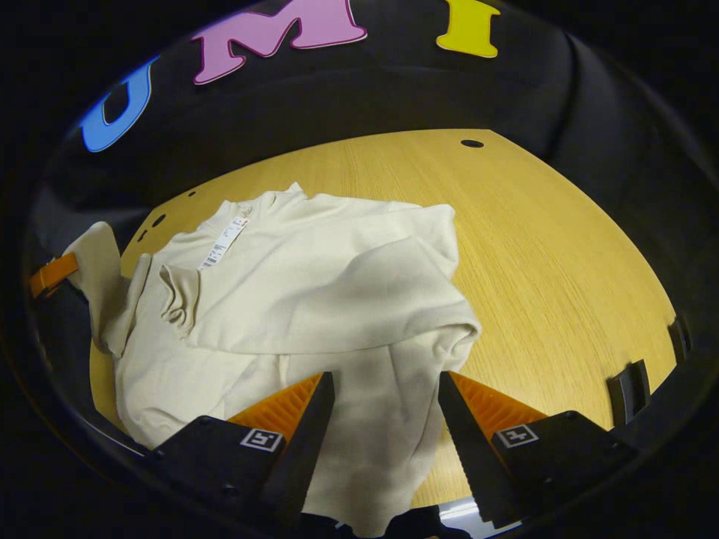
Input: Which is closer to the camera if you compare pixel (418,136) and pixel (491,221)?
Output: Pixel (491,221) is in front.
Input: Which is closer to the camera if you compare pixel (407,167) and pixel (302,124)?
Output: Pixel (407,167) is in front.
Input: Which is closer to the camera if you compare pixel (368,397) and pixel (183,180)?
Output: Pixel (368,397) is in front.
Input: How much is the distance from pixel (271,114) to pixel (407,167)?
Output: approx 37.2 cm
